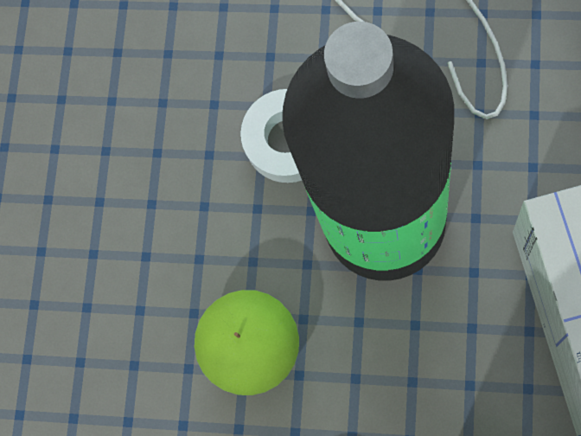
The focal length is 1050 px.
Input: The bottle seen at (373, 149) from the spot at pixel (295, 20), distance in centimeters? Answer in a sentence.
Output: distance from the bottle seen at (373, 149) to the spot at pixel (295, 20) is roughly 32.9 cm
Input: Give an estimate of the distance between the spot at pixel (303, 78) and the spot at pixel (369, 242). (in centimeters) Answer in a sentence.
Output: The spot at pixel (303, 78) and the spot at pixel (369, 242) sit about 14.0 cm from each other.
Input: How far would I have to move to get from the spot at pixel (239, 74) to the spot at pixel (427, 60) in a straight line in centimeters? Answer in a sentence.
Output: The real-world distance between the spot at pixel (239, 74) and the spot at pixel (427, 60) is approximately 29.5 cm.
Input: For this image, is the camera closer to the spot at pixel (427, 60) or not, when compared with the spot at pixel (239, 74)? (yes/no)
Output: Yes
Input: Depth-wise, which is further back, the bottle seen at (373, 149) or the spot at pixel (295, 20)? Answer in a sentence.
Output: Between the bottle seen at (373, 149) and the spot at pixel (295, 20), the object deeper in the scene is the spot at pixel (295, 20).
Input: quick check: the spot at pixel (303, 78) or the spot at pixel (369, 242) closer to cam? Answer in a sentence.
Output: Between the spot at pixel (303, 78) and the spot at pixel (369, 242), the one more in the foreground is the spot at pixel (303, 78).
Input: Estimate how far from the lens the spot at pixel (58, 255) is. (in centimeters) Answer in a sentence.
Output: The distance between the lens and the spot at pixel (58, 255) is 78.3 cm.
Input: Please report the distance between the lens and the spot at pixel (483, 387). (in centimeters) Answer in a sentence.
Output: In camera coordinates, the spot at pixel (483, 387) has a depth of 72.2 cm.
